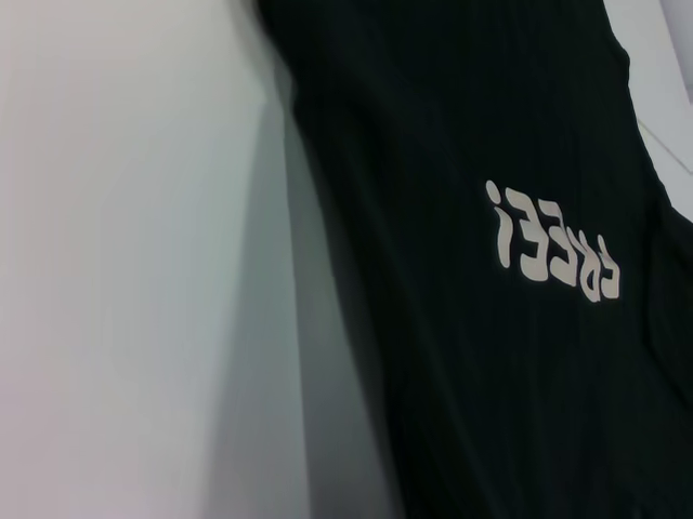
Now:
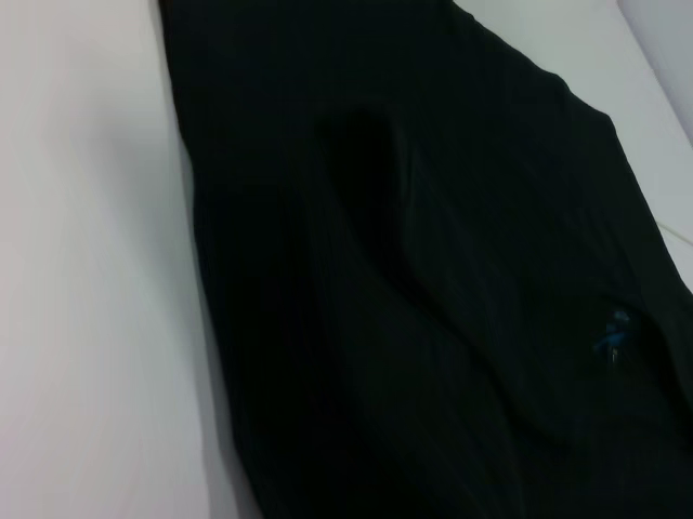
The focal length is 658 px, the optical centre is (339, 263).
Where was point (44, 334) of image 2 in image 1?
[42, 46]
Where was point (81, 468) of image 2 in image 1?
[77, 177]
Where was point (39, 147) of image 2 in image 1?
out of view
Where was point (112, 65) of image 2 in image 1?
out of view
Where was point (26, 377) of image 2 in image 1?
[24, 81]
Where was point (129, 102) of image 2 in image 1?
out of view
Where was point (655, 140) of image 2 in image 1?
[642, 36]
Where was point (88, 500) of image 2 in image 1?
[83, 206]
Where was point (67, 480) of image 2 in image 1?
[64, 184]
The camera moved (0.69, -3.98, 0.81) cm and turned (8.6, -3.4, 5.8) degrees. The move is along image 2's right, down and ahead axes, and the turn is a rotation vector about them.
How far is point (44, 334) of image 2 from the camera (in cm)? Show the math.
Match in image 1: (42, 46)
Lens distortion: small
With the camera's turn undone = (42, 46) rotated by (-8.6, 3.4, -5.8) degrees = (82, 182)
Parallax in y = 182 − 334 = -152 px
Pixels from centre = 182 − 263 = -81 px
Depth = (focal length × move down − pixels from centre × move ahead) / parallax = (658 × (-3.98) − (-81) × 0.81) / (-152) = (-2618.84 − (-65.61)) / (-152) = -2553.23 / (-152) = 16.8 cm
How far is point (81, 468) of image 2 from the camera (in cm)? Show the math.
Match in image 1: (77, 177)
Lens distortion: small
With the camera's turn undone = (77, 177) rotated by (-8.6, 3.4, -5.8) degrees = (120, 301)
Parallax in y = 301 − 468 = -167 px
Pixels from centre = 301 − 263 = 38 px
Depth = (focal length × move down − pixels from centre × move ahead) / parallax = (658 × (-3.98) − 38 × 0.81) / (-167) = (-2618.84 − 30.78) / (-167) = -2649.62 / (-167) = 15.9 cm
